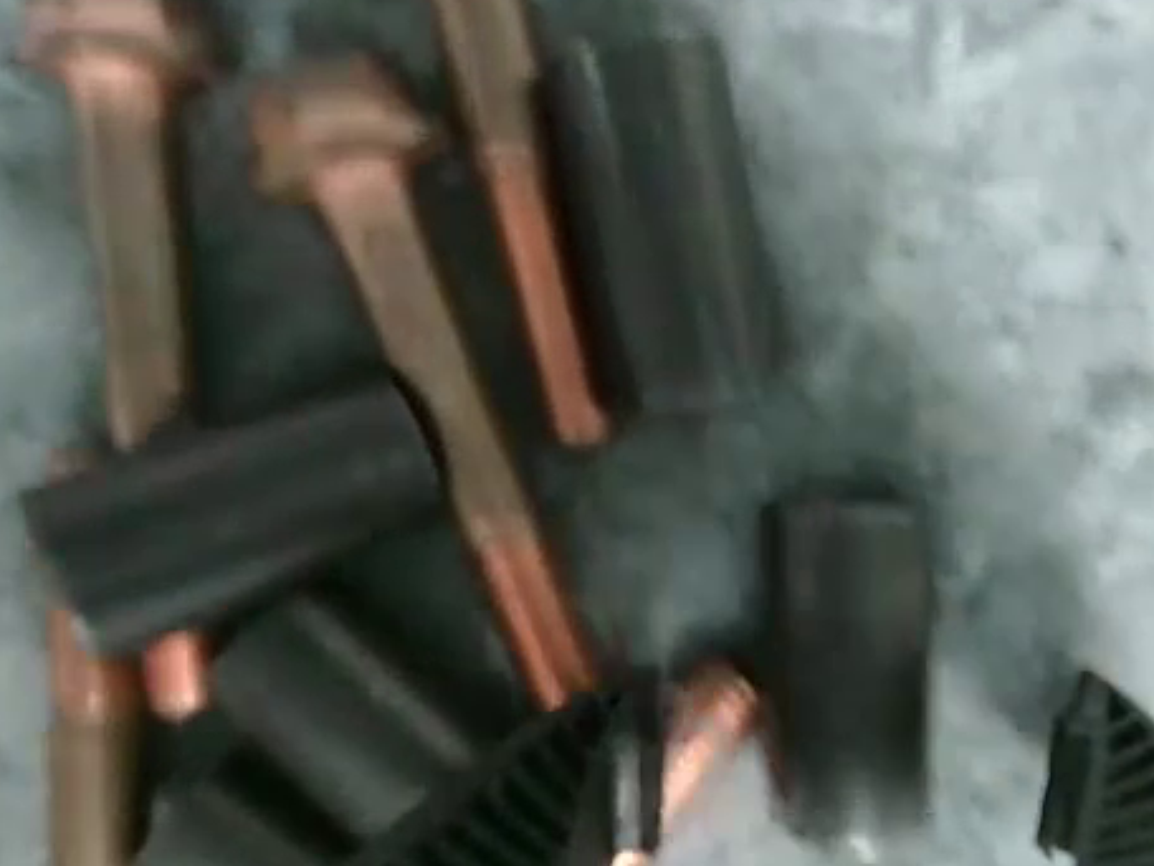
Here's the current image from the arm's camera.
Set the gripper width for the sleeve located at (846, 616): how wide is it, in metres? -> 0.019 m.
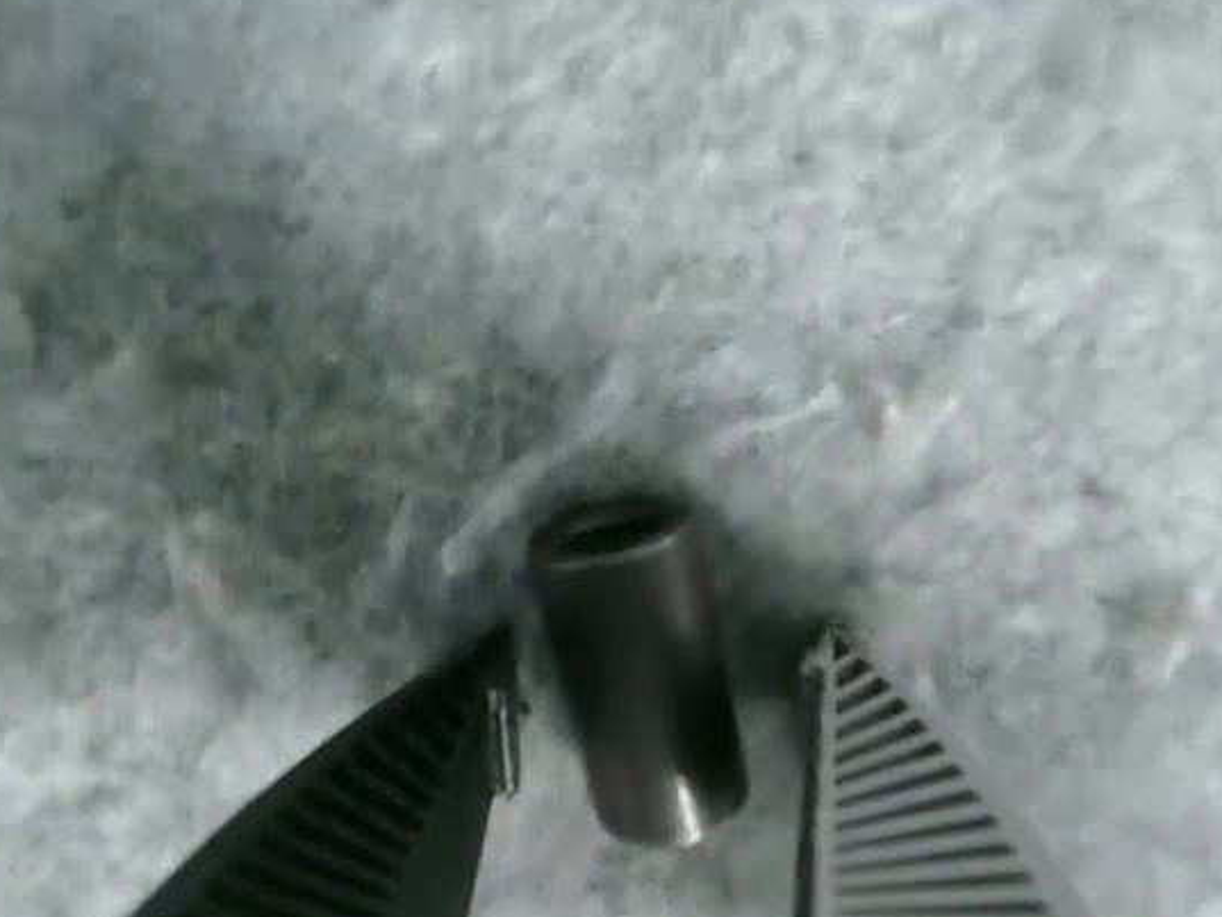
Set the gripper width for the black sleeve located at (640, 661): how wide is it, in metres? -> 0.017 m.
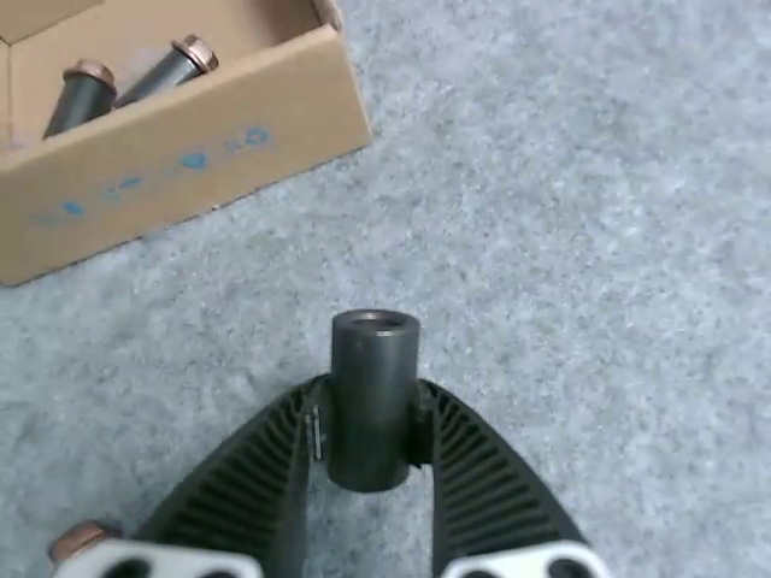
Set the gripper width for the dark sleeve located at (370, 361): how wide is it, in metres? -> 0.017 m.
